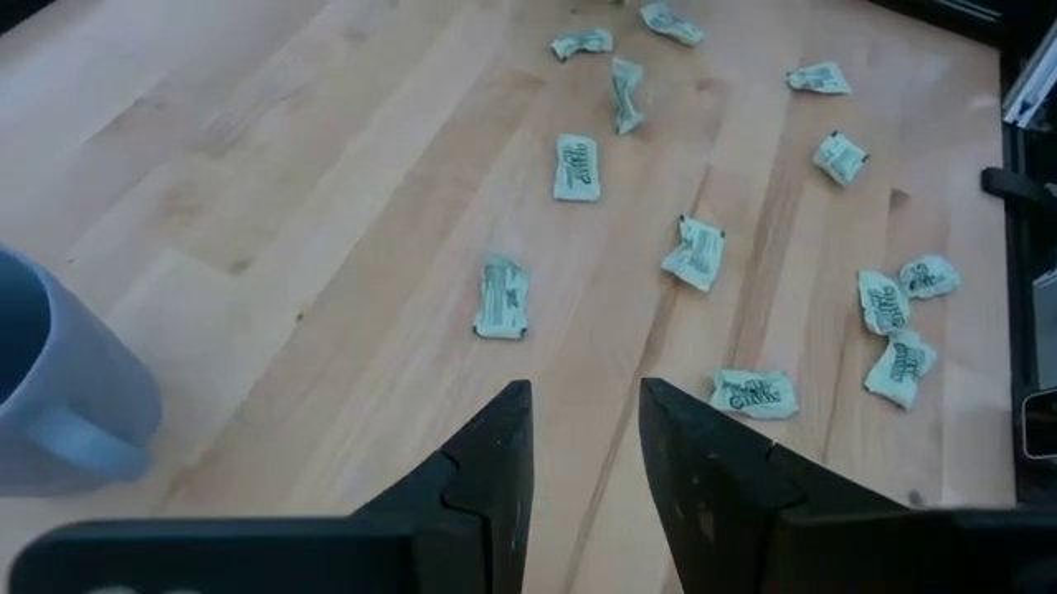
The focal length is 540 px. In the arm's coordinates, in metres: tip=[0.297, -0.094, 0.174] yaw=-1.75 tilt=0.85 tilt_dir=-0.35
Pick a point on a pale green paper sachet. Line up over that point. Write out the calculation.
Pale green paper sachet: at (501, 320)
Spot straight below the gripper: (487, 504)
Offset right in the image ~ 0.004 m
Offset up in the image ~ 0.101 m
Image right, in the arm's axes = (cos(yaw), sin(yaw)) = (cos(-1.75), sin(-1.75)) = (-0.178, -0.984)
Image up, in the arm's axes = (-sin(yaw), cos(yaw)) = (0.984, -0.178)
Move = offset right * image right + offset up * image up = 0.004 * (-0.178, -0.984) + 0.101 * (0.984, -0.178) = (0.099, -0.022) m
Target = tip + move = (0.297, -0.094) + (0.099, -0.022) = (0.396, -0.116) m
Distance to move = sqrt(0.099**2 + (-0.022)**2) = 0.101 m
Already lined up (within 0.02 m)? 0.101 >= 0.02, so no
